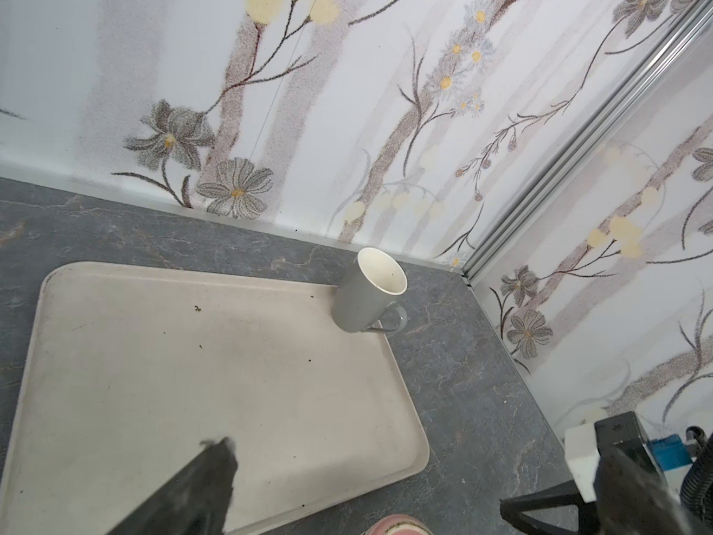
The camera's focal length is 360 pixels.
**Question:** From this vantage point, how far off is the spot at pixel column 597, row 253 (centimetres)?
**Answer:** 68.1 centimetres

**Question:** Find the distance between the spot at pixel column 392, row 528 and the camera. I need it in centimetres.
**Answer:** 27.0 centimetres

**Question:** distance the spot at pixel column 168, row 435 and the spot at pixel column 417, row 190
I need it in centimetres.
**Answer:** 53.9 centimetres

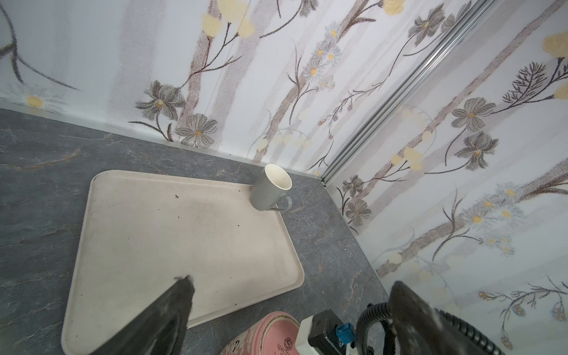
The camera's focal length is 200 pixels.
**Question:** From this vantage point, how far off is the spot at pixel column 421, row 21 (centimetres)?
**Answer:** 59.8 centimetres

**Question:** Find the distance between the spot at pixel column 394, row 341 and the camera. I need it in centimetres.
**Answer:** 18.2 centimetres

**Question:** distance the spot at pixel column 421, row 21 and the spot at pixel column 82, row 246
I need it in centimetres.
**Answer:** 92.2 centimetres

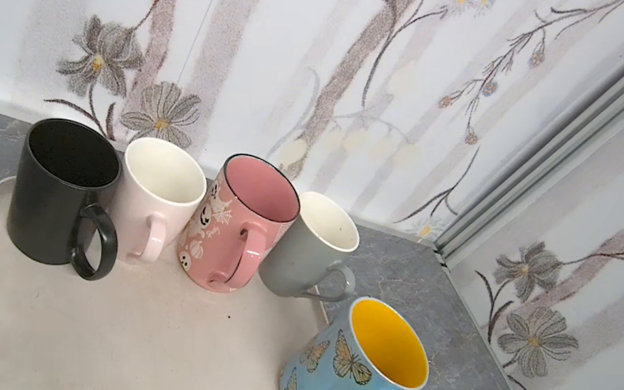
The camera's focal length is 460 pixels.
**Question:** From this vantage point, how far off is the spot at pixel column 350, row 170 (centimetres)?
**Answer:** 77.8 centimetres

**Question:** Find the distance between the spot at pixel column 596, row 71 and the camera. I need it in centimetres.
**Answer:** 81.1 centimetres

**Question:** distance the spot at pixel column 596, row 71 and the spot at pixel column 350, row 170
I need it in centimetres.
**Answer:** 36.4 centimetres

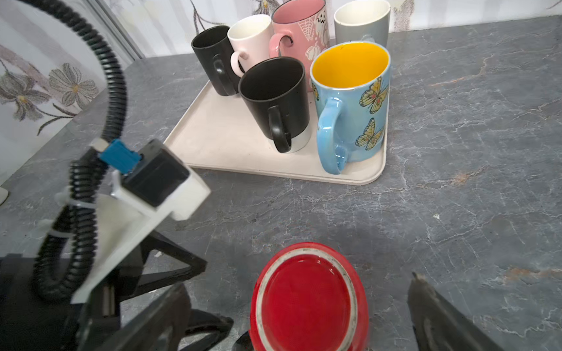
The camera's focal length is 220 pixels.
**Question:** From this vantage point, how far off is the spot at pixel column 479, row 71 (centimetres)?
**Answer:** 32.4 centimetres

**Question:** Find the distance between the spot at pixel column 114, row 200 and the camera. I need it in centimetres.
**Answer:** 15.0 centimetres

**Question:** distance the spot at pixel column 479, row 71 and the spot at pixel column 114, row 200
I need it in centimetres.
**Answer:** 48.6 centimetres

